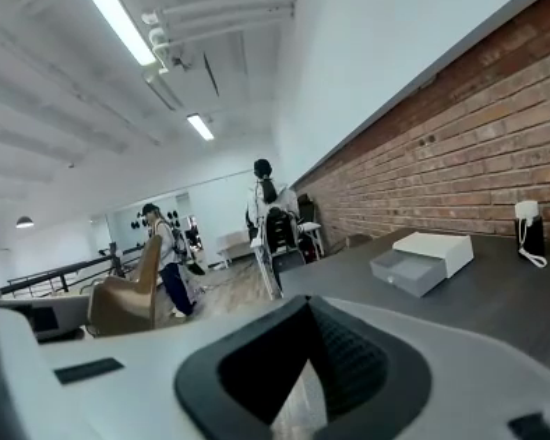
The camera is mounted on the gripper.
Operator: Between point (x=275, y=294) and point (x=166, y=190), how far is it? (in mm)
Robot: Around 3840 mm, point to point.
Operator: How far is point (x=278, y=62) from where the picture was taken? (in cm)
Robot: Roughly 249.3 cm.
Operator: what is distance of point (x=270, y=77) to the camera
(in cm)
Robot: It's about 293.4 cm away.
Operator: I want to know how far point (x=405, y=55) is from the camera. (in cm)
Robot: Its depth is about 55.2 cm.
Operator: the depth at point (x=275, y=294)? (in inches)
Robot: I'd estimate 102.4 in.
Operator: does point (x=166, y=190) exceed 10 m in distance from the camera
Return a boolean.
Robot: false
